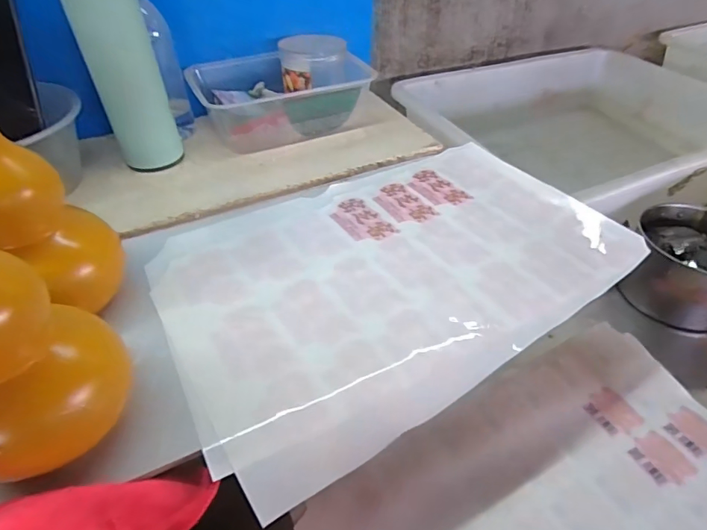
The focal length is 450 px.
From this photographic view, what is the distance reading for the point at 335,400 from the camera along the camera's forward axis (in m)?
0.311

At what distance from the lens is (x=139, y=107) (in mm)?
468

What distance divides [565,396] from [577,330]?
0.089 metres

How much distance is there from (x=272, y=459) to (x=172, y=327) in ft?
0.439

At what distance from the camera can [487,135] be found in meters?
0.757

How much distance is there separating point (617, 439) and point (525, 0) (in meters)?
0.682

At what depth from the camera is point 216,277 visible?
399 millimetres

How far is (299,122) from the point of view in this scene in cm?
53.8

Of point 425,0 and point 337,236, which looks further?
point 425,0

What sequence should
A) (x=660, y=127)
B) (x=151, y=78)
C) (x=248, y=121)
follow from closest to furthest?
(x=151, y=78) < (x=248, y=121) < (x=660, y=127)

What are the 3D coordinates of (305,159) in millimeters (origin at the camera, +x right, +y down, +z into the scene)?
(-55, -123, 531)

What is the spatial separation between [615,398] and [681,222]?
268 mm

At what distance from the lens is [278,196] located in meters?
0.484

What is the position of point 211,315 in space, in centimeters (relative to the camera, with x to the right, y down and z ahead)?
(-11.2, 4.0, 36.6)

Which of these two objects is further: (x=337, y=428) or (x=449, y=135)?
(x=449, y=135)

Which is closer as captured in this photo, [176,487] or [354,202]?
[176,487]

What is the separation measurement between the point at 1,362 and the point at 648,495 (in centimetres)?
46.7

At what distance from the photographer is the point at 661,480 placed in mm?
375

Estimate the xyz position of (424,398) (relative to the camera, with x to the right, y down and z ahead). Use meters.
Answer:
(0.050, 0.094, 0.317)

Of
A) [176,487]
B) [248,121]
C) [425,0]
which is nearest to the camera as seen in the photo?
[176,487]

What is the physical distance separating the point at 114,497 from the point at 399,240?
0.947 ft

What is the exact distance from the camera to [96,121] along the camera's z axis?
0.485 m

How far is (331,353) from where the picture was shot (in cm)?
34.0
